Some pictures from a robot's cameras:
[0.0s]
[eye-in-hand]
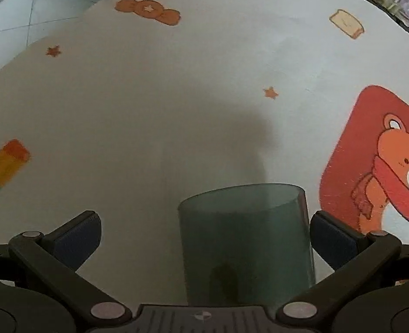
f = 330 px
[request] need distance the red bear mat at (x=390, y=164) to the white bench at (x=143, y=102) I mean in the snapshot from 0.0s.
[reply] 8.4 in
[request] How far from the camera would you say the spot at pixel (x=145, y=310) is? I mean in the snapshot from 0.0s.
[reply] 2.5 in
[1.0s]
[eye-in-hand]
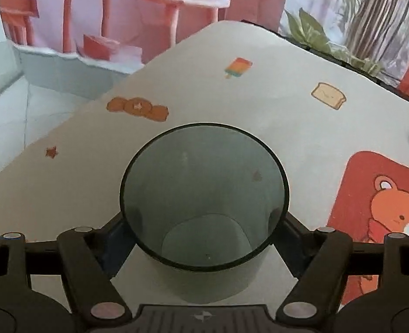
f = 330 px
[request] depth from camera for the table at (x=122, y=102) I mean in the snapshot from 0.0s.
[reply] 8.9 in
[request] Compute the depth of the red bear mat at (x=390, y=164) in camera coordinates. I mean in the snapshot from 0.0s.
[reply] 10.0 in
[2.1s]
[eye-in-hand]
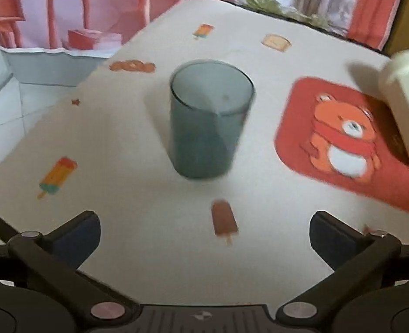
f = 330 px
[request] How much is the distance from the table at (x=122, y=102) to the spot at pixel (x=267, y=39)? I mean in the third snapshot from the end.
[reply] 5.9 in
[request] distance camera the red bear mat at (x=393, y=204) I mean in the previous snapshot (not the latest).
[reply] 10.7 in
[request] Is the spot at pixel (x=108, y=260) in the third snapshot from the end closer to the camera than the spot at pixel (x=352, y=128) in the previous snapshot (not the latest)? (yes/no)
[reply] yes
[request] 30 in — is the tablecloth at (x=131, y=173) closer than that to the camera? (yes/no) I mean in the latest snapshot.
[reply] yes
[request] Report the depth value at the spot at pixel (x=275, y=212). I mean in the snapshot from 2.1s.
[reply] 11.5 in
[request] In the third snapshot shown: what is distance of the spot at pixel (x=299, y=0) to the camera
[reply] 25.8 in
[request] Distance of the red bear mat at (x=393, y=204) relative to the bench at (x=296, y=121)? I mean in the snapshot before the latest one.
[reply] 5.2 in
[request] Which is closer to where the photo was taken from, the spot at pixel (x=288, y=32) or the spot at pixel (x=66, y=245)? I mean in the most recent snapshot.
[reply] the spot at pixel (x=66, y=245)
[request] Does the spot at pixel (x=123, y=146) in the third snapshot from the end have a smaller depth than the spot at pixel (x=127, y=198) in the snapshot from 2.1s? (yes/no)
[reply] yes
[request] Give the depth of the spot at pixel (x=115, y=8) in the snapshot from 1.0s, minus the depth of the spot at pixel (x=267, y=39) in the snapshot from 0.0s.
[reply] 15.7 in
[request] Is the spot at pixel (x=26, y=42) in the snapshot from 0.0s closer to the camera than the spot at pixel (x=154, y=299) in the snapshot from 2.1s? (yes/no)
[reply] no
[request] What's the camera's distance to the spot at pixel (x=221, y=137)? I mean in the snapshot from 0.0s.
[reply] 9.1 in
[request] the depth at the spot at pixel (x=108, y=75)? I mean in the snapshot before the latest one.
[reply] 34.1 in
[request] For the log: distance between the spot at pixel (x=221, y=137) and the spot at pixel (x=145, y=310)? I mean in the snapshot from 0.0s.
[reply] 6.9 in
